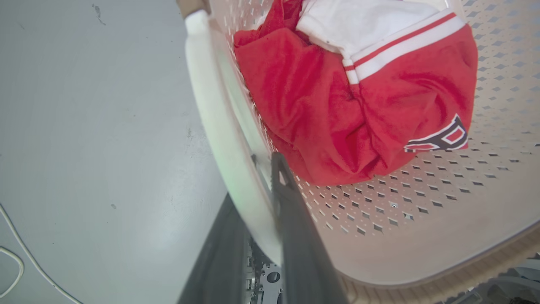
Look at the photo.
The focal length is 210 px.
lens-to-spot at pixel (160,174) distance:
427 mm
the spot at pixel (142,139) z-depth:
412 mm
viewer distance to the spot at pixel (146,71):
389 mm
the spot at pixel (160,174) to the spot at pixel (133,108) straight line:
140 mm
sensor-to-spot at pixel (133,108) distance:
398 mm
